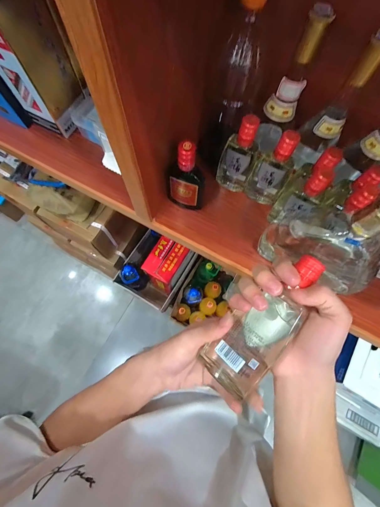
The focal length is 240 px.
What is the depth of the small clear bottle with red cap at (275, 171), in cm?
43.9
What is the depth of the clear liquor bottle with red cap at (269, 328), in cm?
25.4
